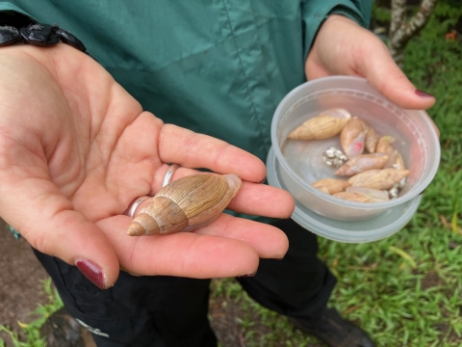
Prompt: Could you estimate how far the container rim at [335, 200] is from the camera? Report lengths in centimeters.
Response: ~37.6 centimeters

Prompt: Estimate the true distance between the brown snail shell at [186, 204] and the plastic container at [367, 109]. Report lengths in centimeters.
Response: ~18.2 centimeters

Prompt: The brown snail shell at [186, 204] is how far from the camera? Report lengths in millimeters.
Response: ~332 millimeters

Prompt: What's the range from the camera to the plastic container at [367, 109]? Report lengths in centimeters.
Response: ~45.1 centimeters

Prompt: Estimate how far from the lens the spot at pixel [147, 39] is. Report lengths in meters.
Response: ~0.350 meters

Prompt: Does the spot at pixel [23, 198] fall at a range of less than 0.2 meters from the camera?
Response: no

